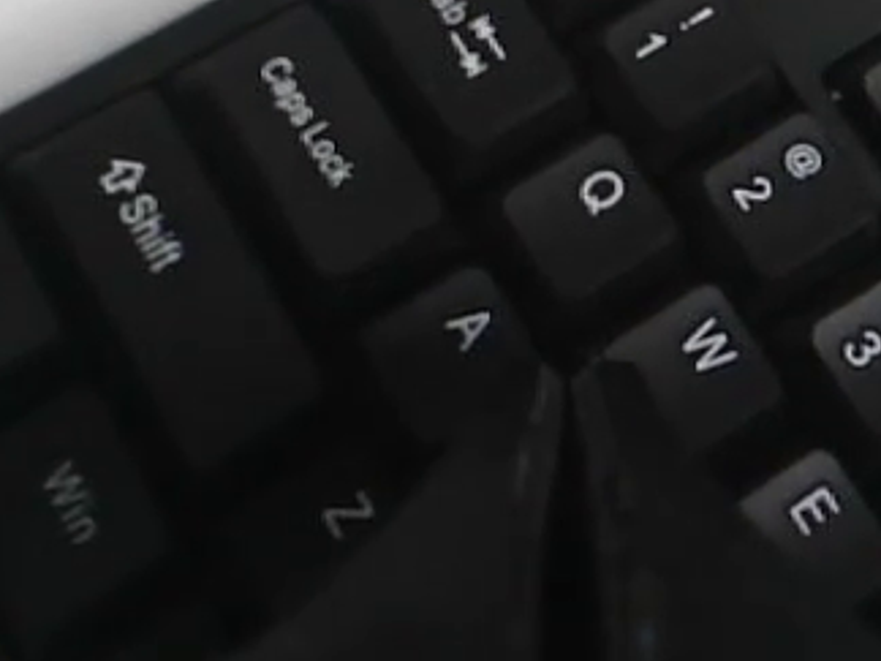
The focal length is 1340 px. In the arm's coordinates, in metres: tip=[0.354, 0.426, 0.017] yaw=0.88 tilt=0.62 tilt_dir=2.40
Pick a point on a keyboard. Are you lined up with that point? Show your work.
Keyboard: at (686, 88)
Going straight down, the gripper lands at: (558, 532)
Error right in the image ≈ 0.013 m
Error up in the image ≈ 0.046 m
Image right, in the arm's axes = (cos(yaw), sin(yaw)) = (cos(0.88), sin(0.88)) = (0.637, 0.771)
Image up, in the arm's axes = (-sin(yaw), cos(yaw)) = (-0.771, 0.637)
Move = error right × image right + error up × image up = 0.013 × (0.637, 0.771) + 0.046 × (-0.771, 0.637) = (-0.027, 0.039) m
Goal = tip + move = (0.354, 0.426) + (-0.027, 0.039) = (0.327, 0.465) m
Length of the move = √((-0.027)² + 0.039²) = 0.047 m
Lined up (within 0.02 m)? 0.047 ≥ 0.02, so no
